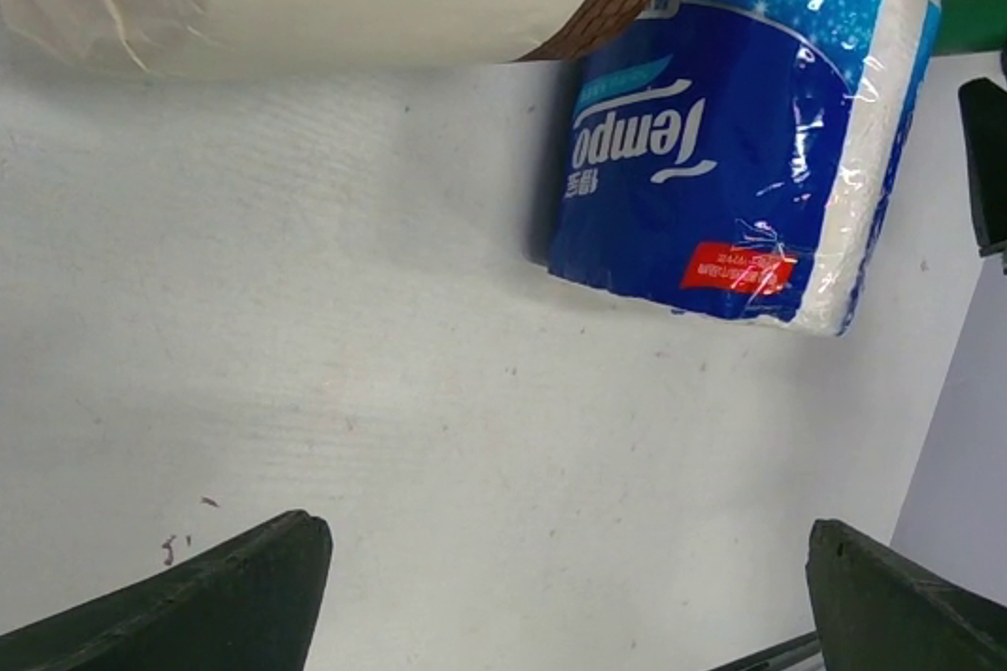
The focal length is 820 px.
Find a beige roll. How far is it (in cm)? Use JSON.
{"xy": [132, 25], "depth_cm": 11.8}
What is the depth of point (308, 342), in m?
0.234
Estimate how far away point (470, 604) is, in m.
0.328
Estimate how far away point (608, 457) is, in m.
0.372
